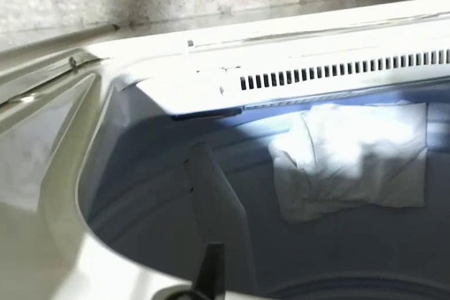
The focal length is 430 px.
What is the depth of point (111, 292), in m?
0.205
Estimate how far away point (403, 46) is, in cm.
51.5
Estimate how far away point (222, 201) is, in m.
0.713
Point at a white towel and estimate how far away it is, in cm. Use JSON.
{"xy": [351, 165], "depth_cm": 74.9}
